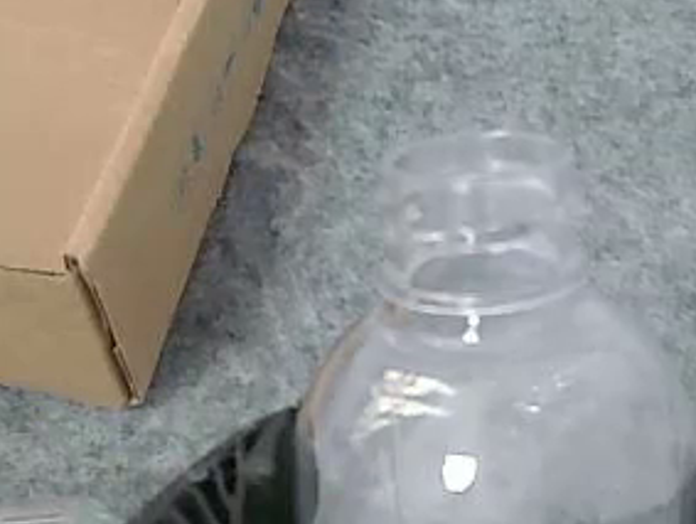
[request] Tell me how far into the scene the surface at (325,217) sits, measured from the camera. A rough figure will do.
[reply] 0.26 m, roughly.
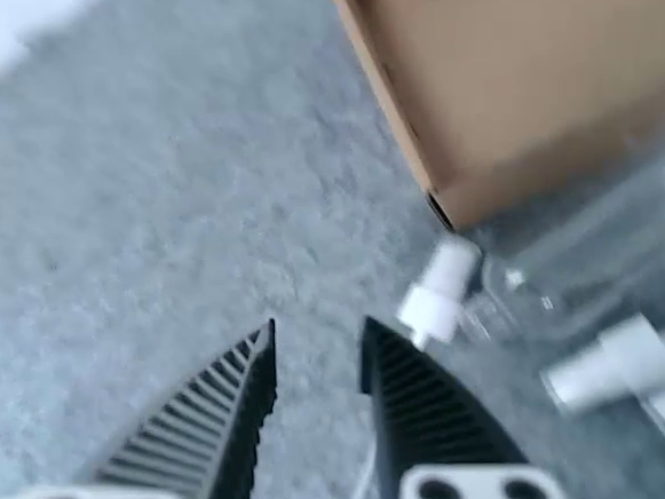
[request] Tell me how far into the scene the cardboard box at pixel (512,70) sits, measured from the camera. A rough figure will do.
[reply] 0.23 m, roughly.
